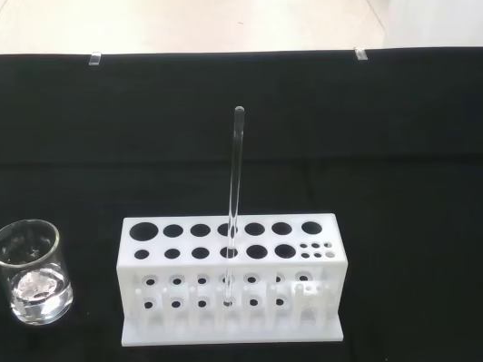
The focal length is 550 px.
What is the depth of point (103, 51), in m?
2.61
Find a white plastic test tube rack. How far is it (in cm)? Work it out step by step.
Position in the image: (290, 263)
Edge pixels: (119, 282), (344, 276)
Size in pixels = √((344 − 119)² + (282 − 276)²) = 225 px
Physical size ≈ 22.7 cm
Distance = focal length × physical size / size in pixels = 550 × 22.7 / 225 = 55.5 cm
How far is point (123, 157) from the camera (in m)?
0.81
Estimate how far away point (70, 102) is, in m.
0.93
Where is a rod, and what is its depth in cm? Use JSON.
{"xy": [239, 112], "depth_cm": 46.4}
